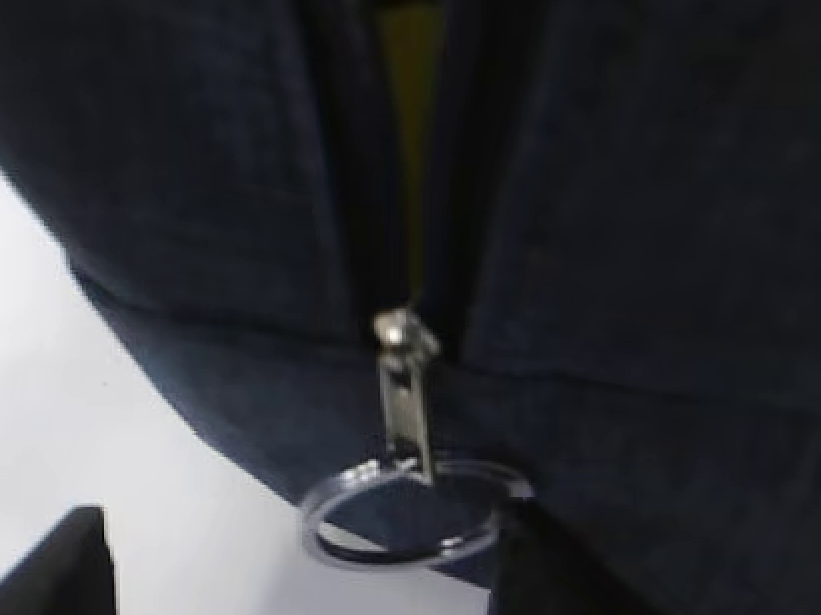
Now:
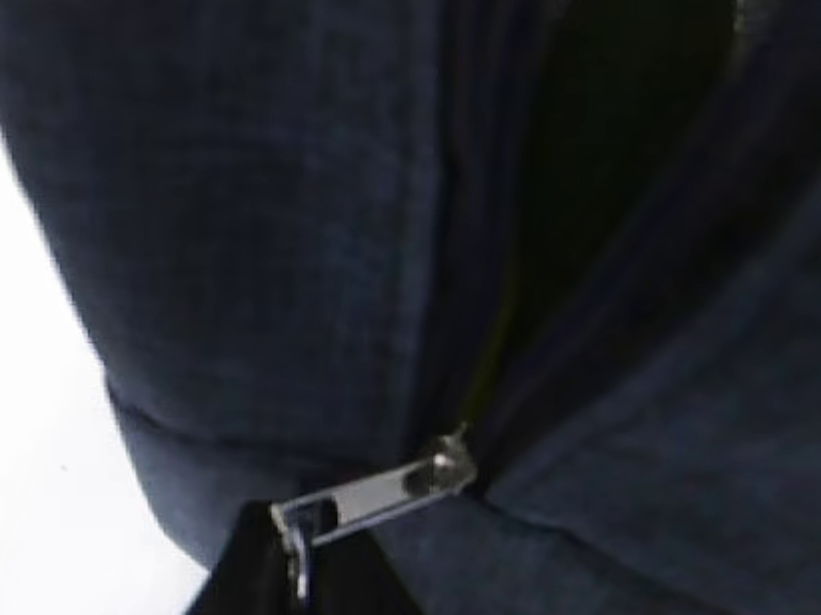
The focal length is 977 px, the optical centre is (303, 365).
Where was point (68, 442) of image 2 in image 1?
[90, 375]
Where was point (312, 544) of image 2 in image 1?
on the gripper
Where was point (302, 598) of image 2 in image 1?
on the gripper
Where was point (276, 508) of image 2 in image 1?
on the gripper
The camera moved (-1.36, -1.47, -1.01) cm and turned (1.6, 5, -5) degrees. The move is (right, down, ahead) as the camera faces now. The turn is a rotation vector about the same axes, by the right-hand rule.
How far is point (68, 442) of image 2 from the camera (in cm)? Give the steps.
In image 1: (90, 375)
Lens distortion: small
With the camera's turn undone = (90, 375) rotated by (-1.6, -5, 5) degrees = (-3, 380)
Disparity in x = -3 - 68 = -71 px
Pixels from centre = -3 - 303 = -306 px
Depth = (focal length * move right - pixels from centre * move ahead) / disparity = (977 * (-1.36) - (-306) * (-1.01)) / (-71) = (-1328.72 - 309.06) / (-71) = -1637.78 / (-71) = 23.1 cm
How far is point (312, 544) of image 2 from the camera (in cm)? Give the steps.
In image 1: it moves with the camera, so can't triangulate
Estimated depth: about 10.4 cm
